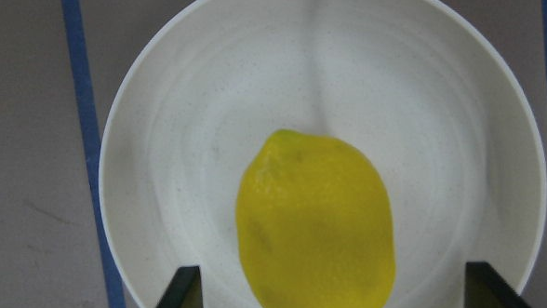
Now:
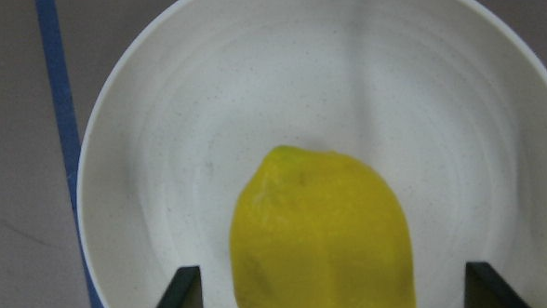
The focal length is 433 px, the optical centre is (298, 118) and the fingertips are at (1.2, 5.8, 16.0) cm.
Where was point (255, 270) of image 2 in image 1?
[258, 232]
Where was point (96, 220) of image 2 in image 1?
[114, 197]
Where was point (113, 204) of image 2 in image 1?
[129, 183]
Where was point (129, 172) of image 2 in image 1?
[144, 155]
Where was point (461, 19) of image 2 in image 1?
[438, 22]
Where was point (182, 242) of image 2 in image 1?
[190, 219]
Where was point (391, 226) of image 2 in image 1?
[374, 197]
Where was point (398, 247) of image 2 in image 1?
[380, 216]
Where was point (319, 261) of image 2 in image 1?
[314, 224]
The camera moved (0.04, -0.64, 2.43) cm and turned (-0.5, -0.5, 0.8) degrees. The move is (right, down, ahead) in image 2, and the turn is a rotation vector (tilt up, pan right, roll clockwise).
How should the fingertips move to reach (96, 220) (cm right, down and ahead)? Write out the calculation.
Match in image 1: (114, 197)
Lens distortion: small
Without the rotation = (114, 197) rotated by (0.5, 0.5, -0.8) degrees = (120, 195)
Parallax in y = 195 − 220 = -25 px
Pixels from centre = 195 − 118 = 77 px
Depth = (focal length × move down − pixels from centre × move ahead) / parallax = (433 × (-0.64) − 77 × 2.43) / (-25) = (-277.12 − 187.11) / (-25) = -464.23 / (-25) = 18.6 cm
Right of the camera = (x − centre x) × depth / focal length = (96 − 298) × 18.6 / 433 = -8.7 cm
Down from the camera = (y − centre y) × depth / focal length = (220 − 118) × 18.6 / 433 = 4.4 cm
Offset = (right, down, depth) − fingertips = (-8.7, 4.4, 18.6) − (1.2, 5.8, 16.0) = (-9.9, -1.4, 2.6) cm
Would closing now pinch that exact spot? no
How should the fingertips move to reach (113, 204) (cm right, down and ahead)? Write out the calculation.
Match in image 1: (129, 183)
Lens distortion: small
Without the rotation = (129, 183) rotated by (0.5, 0.5, -0.8) degrees = (134, 181)
Parallax in y = 181 − 204 = -23 px
Pixels from centre = 181 − 118 = 63 px
Depth = (focal length × move down − pixels from centre × move ahead) / parallax = (433 × (-0.64) − 63 × 2.43) / (-23) = (-277.12 − 153.09) / (-23) = -430.21 / (-23) = 18.7 cm
Right of the camera = (x − centre x) × depth / focal length = (113 − 298) × 18.7 / 433 = -8.0 cm
Down from the camera = (y − centre y) × depth / focal length = (204 − 118) × 18.7 / 433 = 3.7 cm
Offset = (right, down, depth) − fingertips = (-8.0, 3.7, 18.7) − (1.2, 5.8, 16.0) = (-9.2, -2.1, 2.7) cm
Would closing now pinch that exact spot? no
